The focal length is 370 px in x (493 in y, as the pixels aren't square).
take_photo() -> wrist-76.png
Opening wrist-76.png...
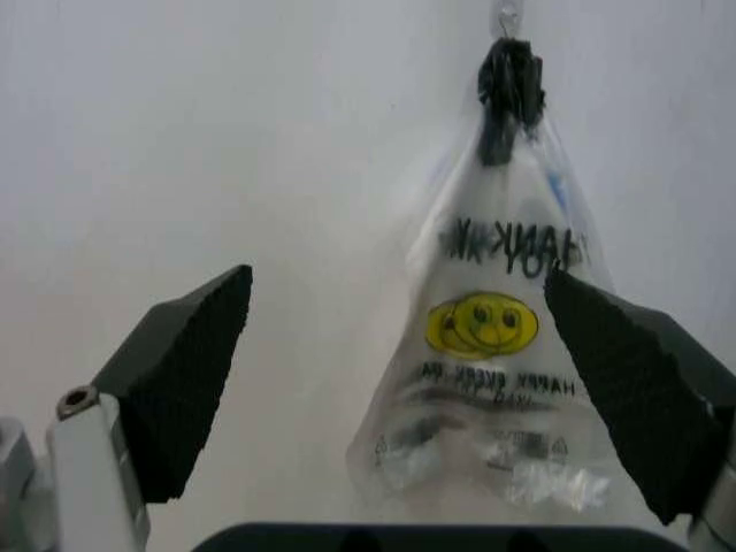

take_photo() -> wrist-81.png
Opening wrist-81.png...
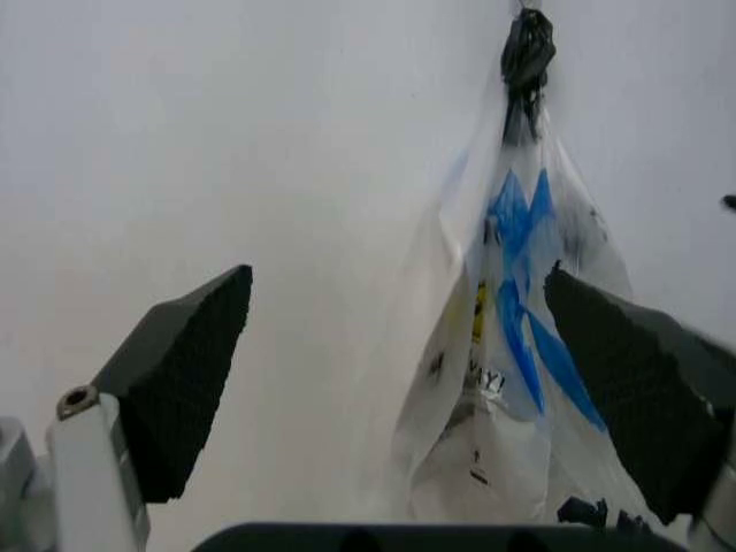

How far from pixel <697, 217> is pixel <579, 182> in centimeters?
21.0 cm
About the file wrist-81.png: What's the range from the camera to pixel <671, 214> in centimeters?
49.8 cm
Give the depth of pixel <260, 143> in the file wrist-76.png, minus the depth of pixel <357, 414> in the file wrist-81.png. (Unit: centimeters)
-7.3 cm
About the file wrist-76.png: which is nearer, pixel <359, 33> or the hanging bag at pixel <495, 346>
pixel <359, 33>
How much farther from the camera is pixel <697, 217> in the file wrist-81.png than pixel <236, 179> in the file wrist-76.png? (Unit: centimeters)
8.2 cm
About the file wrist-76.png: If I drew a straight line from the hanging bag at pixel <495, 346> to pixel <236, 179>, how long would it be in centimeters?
35.2 cm
